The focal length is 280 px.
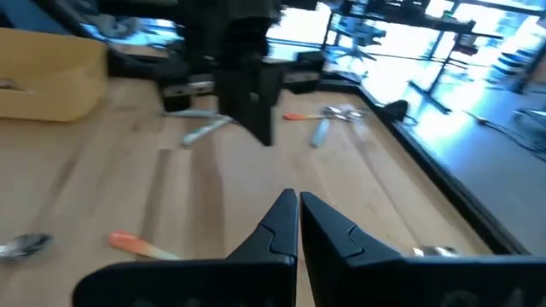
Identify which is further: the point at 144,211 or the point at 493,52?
the point at 493,52

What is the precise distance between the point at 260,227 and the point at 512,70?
5036 millimetres

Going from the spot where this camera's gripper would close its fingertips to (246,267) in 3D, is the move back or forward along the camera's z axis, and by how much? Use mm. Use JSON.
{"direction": "back", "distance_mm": 75}

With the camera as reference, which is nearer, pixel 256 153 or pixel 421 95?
pixel 256 153

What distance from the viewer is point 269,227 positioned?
0.235 ft

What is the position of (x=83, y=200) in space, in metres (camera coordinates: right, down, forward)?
(-0.212, 0.051, 0.299)

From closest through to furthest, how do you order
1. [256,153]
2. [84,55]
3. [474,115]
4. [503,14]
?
1. [256,153]
2. [84,55]
3. [474,115]
4. [503,14]

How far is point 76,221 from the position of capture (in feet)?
0.913

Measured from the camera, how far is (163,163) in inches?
14.35

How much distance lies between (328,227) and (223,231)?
246 mm

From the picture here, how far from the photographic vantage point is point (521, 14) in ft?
11.836

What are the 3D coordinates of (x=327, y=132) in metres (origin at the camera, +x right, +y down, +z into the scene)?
(0.088, -0.038, 0.494)

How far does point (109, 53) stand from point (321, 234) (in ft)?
1.909

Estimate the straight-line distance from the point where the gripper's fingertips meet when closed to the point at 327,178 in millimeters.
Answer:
294

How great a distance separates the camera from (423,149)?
47.3 cm

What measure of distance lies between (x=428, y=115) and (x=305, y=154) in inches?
108.75

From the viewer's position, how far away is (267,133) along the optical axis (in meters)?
0.263

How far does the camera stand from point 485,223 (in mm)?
353

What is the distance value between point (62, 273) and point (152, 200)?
10.2 centimetres

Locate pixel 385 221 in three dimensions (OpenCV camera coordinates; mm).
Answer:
(136, 85, 350)

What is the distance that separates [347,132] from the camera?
50.5 cm

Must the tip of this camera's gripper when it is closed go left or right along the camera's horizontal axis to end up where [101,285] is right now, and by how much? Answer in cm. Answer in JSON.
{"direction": "left", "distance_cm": 3.2}

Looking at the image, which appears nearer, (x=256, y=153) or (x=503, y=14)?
(x=256, y=153)

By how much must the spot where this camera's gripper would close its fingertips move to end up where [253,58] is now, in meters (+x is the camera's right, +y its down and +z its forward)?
(-0.034, -0.114, 0.166)

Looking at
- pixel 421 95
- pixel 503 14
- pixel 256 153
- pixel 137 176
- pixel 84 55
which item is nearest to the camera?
pixel 137 176

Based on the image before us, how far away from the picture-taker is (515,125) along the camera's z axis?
2.842 meters

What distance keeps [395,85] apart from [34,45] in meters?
3.315
